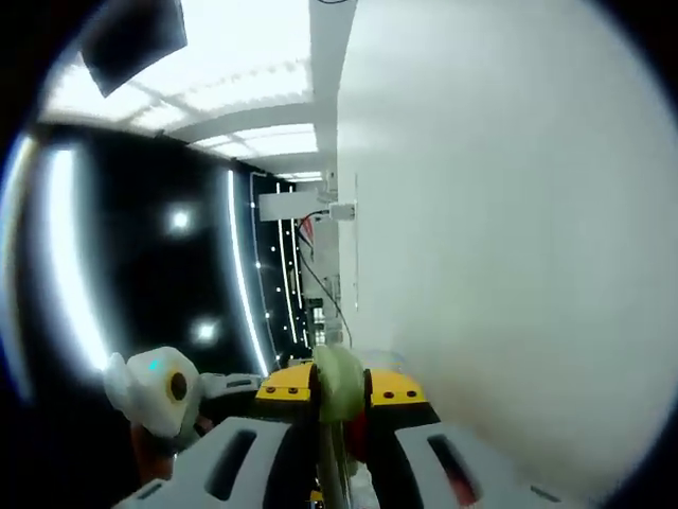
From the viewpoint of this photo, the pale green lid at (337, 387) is 9.7 cm away.
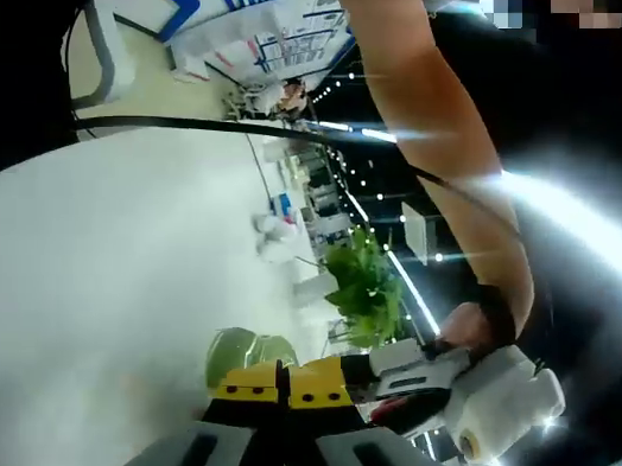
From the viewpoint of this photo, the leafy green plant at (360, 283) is 63.4 cm away.
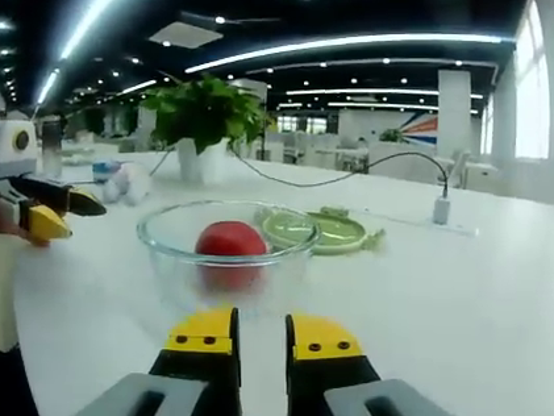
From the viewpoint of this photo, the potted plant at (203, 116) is 68.5 cm away.
